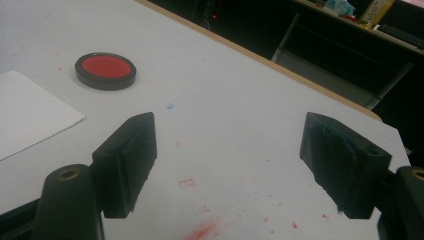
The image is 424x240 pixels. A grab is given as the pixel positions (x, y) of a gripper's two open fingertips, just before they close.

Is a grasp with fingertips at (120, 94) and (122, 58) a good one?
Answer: Yes

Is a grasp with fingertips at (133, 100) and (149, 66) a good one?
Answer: No

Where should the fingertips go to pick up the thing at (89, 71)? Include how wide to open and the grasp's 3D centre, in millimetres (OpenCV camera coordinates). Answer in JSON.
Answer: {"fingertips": [[64, 70], [143, 75]], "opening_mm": 90, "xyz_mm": [-131, -59, 272]}

